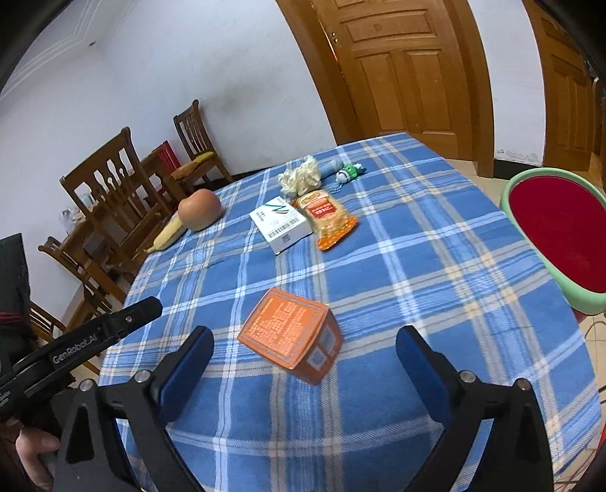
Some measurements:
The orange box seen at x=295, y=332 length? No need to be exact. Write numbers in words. six centimetres
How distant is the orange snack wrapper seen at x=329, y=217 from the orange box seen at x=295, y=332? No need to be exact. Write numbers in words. fourteen centimetres
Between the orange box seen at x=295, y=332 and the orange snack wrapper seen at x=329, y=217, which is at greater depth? the orange snack wrapper
